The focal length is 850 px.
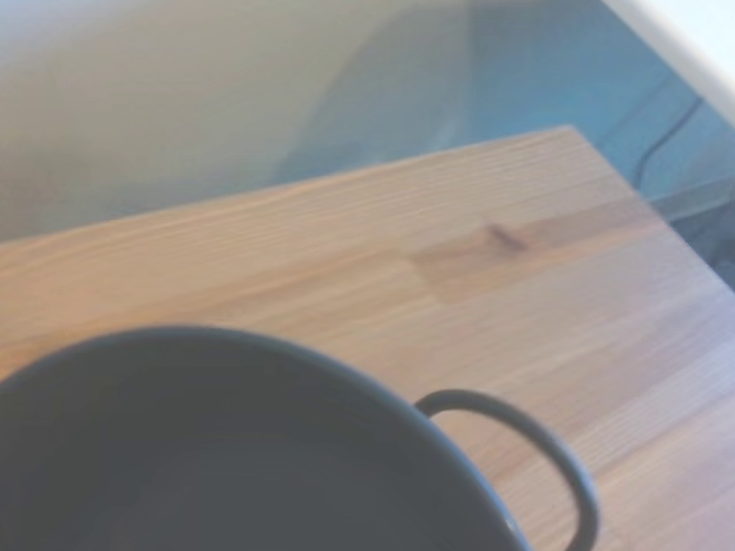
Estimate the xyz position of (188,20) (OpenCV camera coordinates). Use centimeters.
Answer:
(-14.3, -20.5, 69.1)

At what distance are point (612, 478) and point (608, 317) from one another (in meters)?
0.092

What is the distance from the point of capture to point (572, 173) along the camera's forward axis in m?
0.488

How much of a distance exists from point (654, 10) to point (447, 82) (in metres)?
0.374

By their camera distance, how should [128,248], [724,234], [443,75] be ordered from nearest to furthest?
[128,248], [443,75], [724,234]

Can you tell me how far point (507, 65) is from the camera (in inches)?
39.20

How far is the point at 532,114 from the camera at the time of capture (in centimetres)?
111.2

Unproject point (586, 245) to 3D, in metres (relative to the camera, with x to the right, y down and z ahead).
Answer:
(0.115, -0.016, 0.449)

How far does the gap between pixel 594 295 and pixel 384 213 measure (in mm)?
114

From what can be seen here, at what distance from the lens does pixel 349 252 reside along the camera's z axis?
15.12 inches

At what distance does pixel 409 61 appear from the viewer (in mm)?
889

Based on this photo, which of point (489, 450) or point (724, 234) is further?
point (724, 234)

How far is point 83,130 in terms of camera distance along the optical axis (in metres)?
0.719

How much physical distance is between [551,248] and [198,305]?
19.3cm

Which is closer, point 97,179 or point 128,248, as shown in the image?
point 128,248

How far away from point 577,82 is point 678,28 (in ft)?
1.747

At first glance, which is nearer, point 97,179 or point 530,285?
point 530,285

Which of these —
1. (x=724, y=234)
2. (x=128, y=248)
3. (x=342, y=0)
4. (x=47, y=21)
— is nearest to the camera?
(x=128, y=248)

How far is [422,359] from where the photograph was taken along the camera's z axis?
0.360 meters

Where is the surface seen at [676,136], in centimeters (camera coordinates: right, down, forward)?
(51.8, -23.4, 144.1)

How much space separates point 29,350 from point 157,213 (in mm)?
84

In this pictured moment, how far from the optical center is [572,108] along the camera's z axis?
3.812 ft

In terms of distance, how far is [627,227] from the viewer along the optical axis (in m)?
0.473
